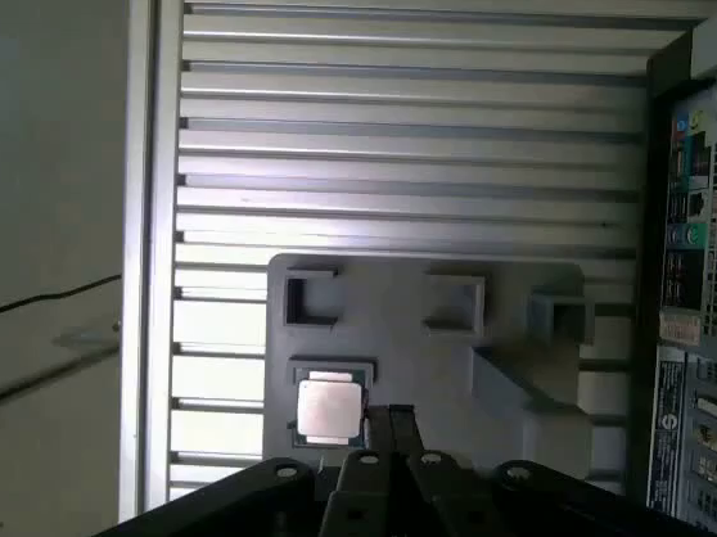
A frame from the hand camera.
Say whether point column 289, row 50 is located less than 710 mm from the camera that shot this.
yes
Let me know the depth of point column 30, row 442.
1189 mm
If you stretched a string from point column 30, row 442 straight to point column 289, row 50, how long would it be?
1254 mm
